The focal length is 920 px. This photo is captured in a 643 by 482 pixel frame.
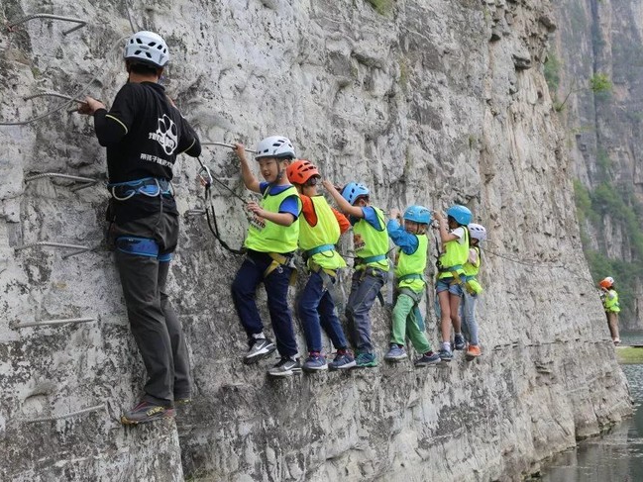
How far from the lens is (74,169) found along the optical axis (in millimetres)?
6380

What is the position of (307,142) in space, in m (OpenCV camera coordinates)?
(-0.14, -1.01, 9.41)

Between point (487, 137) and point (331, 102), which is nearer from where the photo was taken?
point (331, 102)

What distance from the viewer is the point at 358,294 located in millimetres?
9546

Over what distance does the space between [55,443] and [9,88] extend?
2.31 meters

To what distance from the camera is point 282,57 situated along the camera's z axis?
911 centimetres

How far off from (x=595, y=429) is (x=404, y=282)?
32.6 feet

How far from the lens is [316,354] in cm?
830

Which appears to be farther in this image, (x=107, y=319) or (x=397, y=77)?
(x=397, y=77)

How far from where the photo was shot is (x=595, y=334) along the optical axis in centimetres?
2147

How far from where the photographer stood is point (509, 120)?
17.7 metres

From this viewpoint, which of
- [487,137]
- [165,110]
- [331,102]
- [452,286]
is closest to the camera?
[165,110]

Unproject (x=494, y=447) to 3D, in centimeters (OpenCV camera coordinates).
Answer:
(242, 289, 1281)

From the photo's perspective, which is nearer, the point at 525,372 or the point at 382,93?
the point at 382,93

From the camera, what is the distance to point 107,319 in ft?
20.8

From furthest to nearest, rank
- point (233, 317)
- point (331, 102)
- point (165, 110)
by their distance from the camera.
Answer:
point (331, 102)
point (233, 317)
point (165, 110)

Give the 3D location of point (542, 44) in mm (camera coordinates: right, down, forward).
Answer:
(4918, -4389, 20456)

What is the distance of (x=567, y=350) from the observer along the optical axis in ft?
61.6

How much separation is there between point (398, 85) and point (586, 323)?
1110cm

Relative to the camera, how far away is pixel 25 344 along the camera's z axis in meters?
5.77

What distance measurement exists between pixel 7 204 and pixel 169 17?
2520 millimetres

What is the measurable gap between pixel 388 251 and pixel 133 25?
455 centimetres

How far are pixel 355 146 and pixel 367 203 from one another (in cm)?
90
